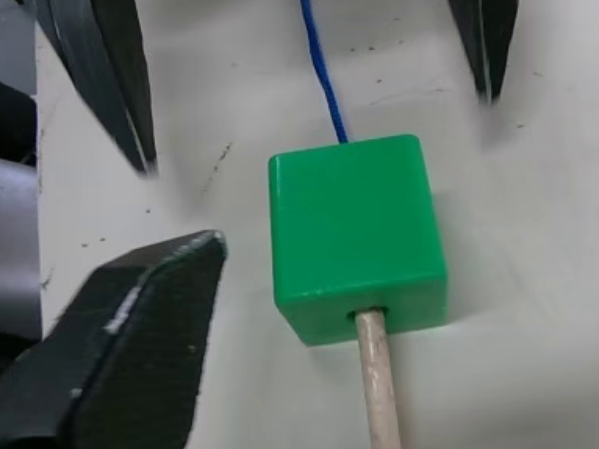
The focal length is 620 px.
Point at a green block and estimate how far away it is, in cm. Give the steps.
Location: (355, 237)
Endpoints: (273, 253), (436, 228)
Apparent size = √((436 - 273)² + (253 - 228)²) = 165 px
Real size ≈ 2.8 cm
Depth = focal length × real size / apparent size = 620 × 2.8 / 165 = 10.5 cm
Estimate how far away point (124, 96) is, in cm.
11.4
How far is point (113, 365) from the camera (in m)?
0.06
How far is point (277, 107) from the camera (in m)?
0.15
